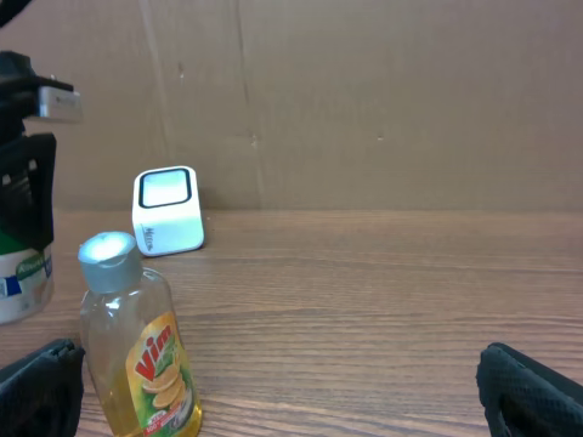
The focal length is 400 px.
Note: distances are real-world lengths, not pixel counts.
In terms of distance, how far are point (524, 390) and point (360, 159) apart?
0.54 m

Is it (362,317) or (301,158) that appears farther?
(301,158)

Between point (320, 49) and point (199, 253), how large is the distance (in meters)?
0.33

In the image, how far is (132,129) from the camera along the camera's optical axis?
648mm

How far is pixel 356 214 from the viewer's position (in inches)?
24.24

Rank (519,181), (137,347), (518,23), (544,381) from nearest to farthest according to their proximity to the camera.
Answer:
(544,381), (137,347), (518,23), (519,181)

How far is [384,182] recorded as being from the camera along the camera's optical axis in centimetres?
60.6

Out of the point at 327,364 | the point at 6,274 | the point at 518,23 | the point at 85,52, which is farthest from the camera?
the point at 85,52

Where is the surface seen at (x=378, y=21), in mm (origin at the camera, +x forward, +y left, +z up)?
(514, -114, 259)

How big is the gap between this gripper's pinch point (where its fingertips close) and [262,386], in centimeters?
25.4

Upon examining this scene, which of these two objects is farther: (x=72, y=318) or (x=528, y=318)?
(x=72, y=318)

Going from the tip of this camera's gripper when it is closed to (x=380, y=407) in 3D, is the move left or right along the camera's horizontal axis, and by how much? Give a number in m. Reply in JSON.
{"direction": "right", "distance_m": 0.069}

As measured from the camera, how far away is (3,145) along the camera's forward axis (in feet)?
0.77

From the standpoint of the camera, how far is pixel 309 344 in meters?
0.37

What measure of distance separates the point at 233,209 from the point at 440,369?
0.43 metres

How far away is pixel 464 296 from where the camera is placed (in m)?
0.41

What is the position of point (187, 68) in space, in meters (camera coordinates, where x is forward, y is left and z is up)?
(0.588, 0.156, 0.225)

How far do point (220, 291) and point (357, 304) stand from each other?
0.511 ft

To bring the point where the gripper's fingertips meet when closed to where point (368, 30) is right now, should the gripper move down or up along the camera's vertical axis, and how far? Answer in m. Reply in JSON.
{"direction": "up", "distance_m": 0.284}

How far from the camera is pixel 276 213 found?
0.64 m

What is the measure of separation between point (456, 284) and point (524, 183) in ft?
0.79

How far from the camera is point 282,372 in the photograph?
338mm

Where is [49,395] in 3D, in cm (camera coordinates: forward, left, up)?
(7.7, 4.8, -3.5)

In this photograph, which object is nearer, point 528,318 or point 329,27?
point 528,318

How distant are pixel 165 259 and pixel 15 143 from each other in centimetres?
31.1

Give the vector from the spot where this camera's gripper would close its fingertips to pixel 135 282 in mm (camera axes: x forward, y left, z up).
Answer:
(135, 91, -3)

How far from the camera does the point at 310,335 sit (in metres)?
0.38
